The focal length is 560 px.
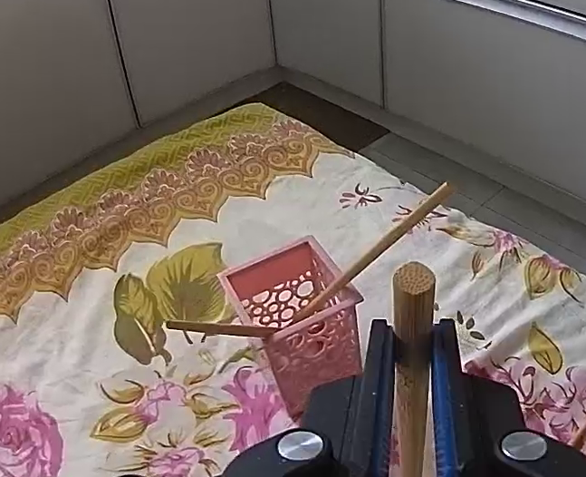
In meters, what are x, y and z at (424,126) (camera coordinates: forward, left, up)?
(1.107, -0.266, 0.230)

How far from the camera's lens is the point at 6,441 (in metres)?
0.415

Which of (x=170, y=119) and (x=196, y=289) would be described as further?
(x=170, y=119)

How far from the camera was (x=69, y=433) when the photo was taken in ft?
1.373

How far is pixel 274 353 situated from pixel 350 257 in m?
0.192

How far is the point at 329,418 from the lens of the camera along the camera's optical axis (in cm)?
9.6

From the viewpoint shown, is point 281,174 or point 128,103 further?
point 128,103

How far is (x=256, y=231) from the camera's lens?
1.878 ft

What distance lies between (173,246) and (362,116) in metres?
0.806

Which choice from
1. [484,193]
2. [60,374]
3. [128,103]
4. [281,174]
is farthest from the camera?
[128,103]

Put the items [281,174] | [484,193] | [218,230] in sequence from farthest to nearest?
[484,193]
[281,174]
[218,230]

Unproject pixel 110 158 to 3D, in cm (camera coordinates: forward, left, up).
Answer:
(122.9, 42.6, 17.4)

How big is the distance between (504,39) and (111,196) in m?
0.646

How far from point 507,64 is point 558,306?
550 mm

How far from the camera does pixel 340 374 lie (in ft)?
1.336

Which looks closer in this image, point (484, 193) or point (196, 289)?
point (196, 289)

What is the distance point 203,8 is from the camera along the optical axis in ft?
3.888

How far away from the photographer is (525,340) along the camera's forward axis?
424 millimetres

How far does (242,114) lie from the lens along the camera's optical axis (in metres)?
0.743

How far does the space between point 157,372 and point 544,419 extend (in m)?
0.313

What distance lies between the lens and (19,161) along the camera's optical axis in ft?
3.528

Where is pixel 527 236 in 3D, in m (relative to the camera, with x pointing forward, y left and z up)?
(0.947, -0.421, 0.001)

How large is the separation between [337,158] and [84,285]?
32.0 centimetres
